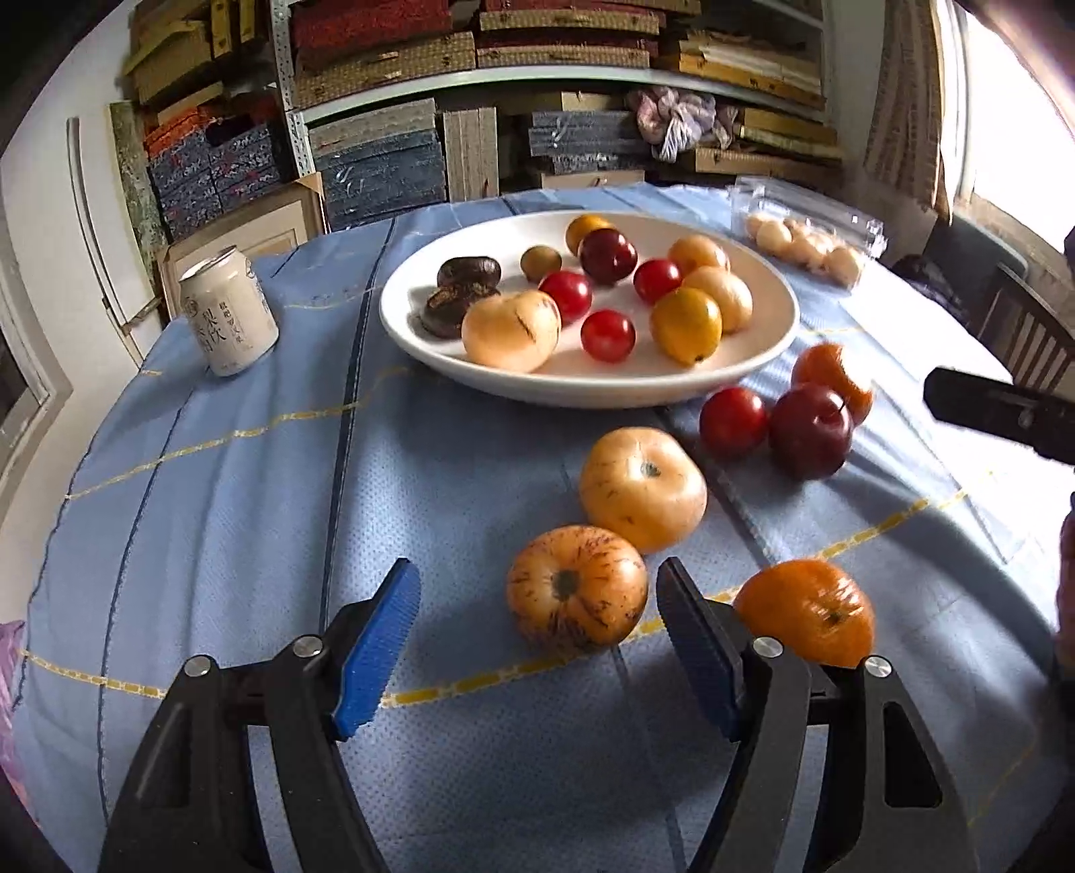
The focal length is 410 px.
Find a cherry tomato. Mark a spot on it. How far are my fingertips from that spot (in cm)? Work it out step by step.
Where the fingertips would meet: at (538, 564), depth ~ 13.1 cm
Cherry tomato: at (606, 328), depth ~ 18.8 cm
Forward = object depth - fingertip depth = 18.8 - 13.1 = 5.7 cm
Right of the fingertips ~ 3.2 cm
Down from the fingertips ~ -9.6 cm
Distance = sqrt(forward**2 + right**2 + down**2) = sqrt(5.7**2 + 3.2**2 + (-9.6)**2) = 11.6 cm
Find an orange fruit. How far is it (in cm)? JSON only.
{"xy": [826, 364], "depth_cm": 15.4}
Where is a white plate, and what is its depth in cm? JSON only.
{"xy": [591, 389], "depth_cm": 14.8}
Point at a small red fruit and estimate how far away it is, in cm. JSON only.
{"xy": [733, 422], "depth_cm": 15.0}
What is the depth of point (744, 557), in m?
0.135
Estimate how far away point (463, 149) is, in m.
0.990
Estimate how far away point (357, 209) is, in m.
1.031
